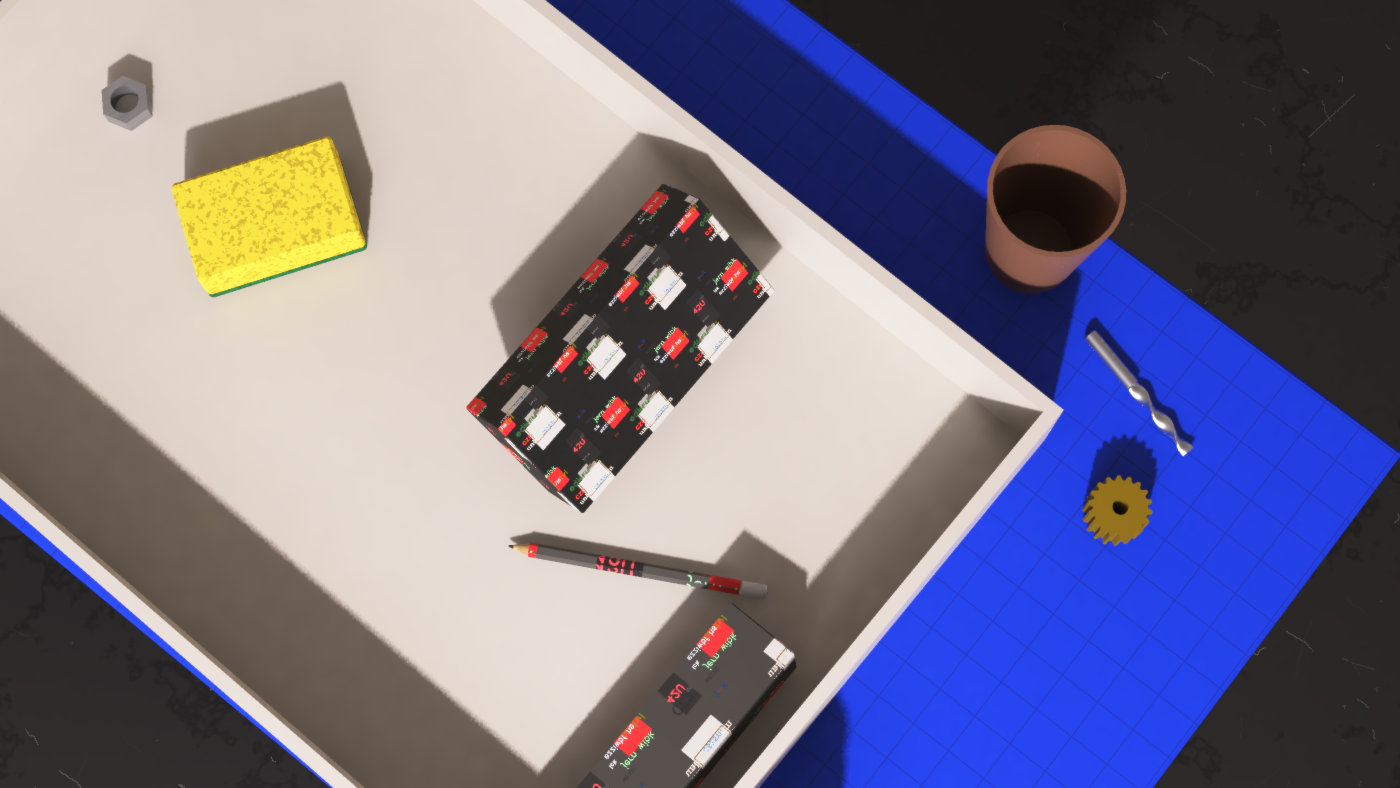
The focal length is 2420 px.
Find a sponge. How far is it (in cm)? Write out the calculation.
Pixel: (268, 217)
Edge pixels: (187, 242), (350, 191)
Size in the image = sqrt((350 - 187)**2 + (242 - 191)**2) = 171 px
Physical size ~ 9.6 cm
Distance = focal length * physical size / size in the image = 2420 * 9.6 / 171 = 135.9 cm
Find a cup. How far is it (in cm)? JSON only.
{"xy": [1050, 206], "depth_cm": 138.6}
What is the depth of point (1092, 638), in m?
1.344
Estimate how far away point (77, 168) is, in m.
1.406
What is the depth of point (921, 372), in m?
1.376
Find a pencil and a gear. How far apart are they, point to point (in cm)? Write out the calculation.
Pencil: pixel (642, 570), depth ~ 134.3 cm
Gear: pixel (1123, 501), depth ~ 134.2 cm
Difference in the image plane ~ 26.9 cm
Depth difference = 134.3 - 134.2 = 0.1 cm
Distance = sqrt(difference in the image plane**2 + depth difference**2) = sqrt(26.9**2 + 0.1**2) = 26.9 cm
